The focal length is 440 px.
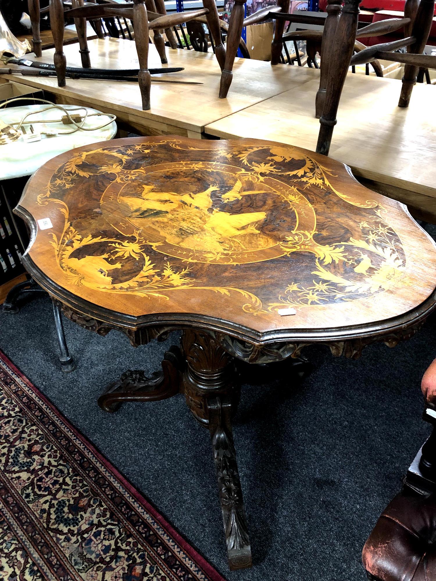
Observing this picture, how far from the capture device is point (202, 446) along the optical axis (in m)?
1.48

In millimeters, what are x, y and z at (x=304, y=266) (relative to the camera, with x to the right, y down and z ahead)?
(192, -53, 992)

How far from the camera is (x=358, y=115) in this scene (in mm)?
2086

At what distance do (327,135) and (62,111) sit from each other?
3.98ft

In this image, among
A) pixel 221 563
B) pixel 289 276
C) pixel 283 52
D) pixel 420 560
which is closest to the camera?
pixel 420 560

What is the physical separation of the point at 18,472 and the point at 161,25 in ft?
6.72

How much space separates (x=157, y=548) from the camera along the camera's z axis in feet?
3.96

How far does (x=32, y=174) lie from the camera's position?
58.9 inches

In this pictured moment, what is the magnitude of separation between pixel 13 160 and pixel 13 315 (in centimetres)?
72

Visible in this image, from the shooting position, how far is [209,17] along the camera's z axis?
93.4 inches

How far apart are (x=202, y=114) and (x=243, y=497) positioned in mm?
1642

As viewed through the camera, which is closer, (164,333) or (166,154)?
(164,333)

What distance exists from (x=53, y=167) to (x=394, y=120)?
1.51 meters

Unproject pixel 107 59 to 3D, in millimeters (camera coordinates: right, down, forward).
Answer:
(-755, -1587, 3053)

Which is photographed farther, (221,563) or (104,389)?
(104,389)

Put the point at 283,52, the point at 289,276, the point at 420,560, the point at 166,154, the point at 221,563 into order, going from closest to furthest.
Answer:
the point at 420,560
the point at 289,276
the point at 221,563
the point at 166,154
the point at 283,52

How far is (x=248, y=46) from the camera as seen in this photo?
4391 millimetres

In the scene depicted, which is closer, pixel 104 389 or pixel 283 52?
pixel 104 389

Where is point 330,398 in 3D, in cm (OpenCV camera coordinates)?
(42, 40, 166)

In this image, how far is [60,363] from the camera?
5.74ft

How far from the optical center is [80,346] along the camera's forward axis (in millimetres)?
1866

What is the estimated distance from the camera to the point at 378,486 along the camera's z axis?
137 centimetres

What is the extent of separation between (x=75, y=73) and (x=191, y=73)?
2.30ft
